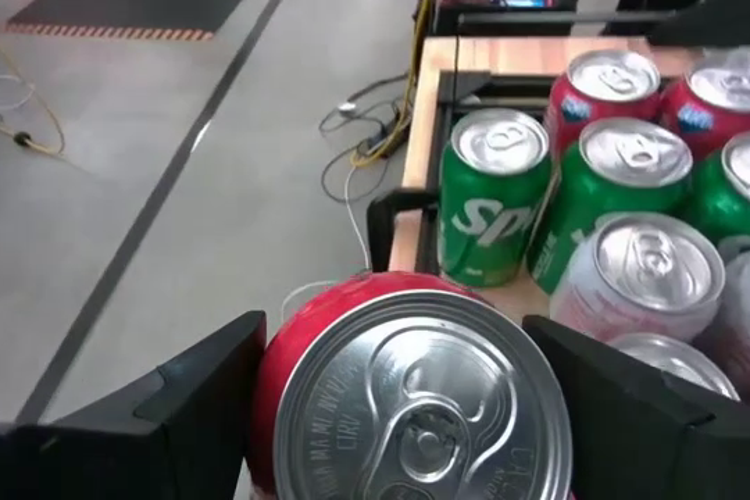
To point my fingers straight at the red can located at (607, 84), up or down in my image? up
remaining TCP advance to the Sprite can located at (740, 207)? 11.9 cm
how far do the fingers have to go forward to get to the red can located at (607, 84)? 19.9 cm
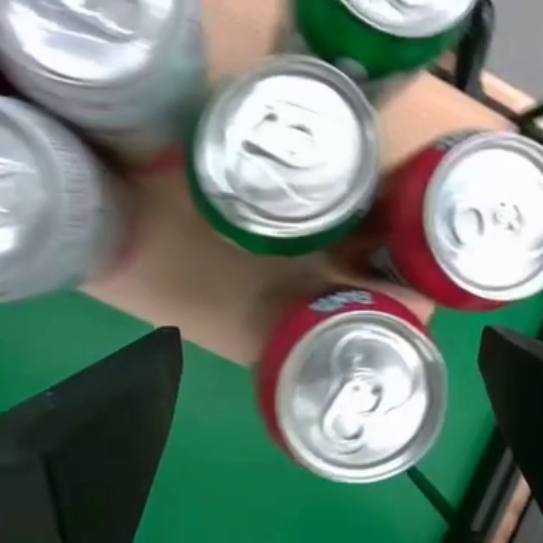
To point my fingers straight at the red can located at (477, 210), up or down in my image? up
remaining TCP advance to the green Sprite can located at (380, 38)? 7.0 cm
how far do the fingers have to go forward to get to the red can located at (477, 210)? 5.5 cm
